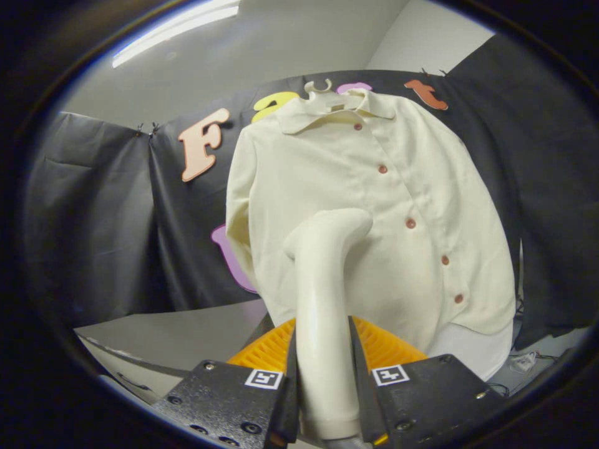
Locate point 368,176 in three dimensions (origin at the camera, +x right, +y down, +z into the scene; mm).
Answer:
(99, -82, 282)

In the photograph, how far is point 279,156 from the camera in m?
0.306

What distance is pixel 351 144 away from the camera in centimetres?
29.8

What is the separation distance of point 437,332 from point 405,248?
0.164m

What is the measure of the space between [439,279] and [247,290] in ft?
1.896

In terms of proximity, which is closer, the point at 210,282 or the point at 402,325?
the point at 402,325

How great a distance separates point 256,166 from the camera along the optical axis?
31.0cm

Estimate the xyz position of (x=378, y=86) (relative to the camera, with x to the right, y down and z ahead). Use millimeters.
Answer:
(337, -760, 702)

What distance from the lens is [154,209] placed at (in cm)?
63.8

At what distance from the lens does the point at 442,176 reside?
263 millimetres

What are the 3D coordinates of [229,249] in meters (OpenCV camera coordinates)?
(-0.236, 0.092, 0.658)

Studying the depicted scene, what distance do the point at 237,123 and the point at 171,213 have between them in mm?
483

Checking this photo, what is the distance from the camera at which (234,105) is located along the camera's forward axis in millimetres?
755

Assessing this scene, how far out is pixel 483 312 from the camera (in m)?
0.190

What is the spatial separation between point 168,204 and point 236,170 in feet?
1.812

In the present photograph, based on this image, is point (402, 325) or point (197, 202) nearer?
point (402, 325)

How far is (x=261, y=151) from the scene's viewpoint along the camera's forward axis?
1.041 feet

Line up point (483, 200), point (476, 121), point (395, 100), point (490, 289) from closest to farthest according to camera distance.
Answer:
point (490, 289) < point (483, 200) < point (395, 100) < point (476, 121)

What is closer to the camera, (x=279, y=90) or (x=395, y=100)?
(x=395, y=100)

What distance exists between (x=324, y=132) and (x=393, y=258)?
0.829ft

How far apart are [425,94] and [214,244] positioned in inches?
47.31

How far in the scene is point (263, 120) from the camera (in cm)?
35.0

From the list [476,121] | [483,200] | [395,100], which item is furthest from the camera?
[476,121]
